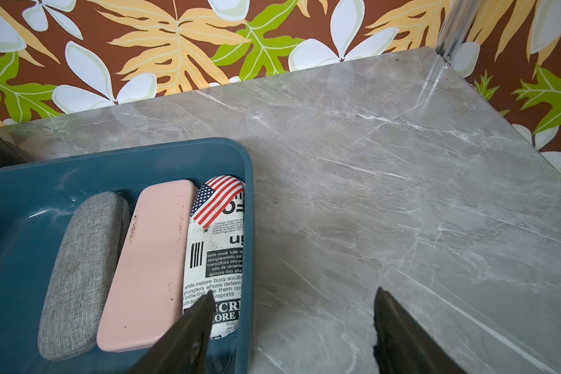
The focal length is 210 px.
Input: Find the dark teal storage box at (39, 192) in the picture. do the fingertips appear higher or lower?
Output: lower
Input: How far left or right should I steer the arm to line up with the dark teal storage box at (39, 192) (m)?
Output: left: 0.332
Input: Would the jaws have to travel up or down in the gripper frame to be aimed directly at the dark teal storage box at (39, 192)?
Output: down
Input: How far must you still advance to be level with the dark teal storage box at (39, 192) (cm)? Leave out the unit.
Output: 17.9
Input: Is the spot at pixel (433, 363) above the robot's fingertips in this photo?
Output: no
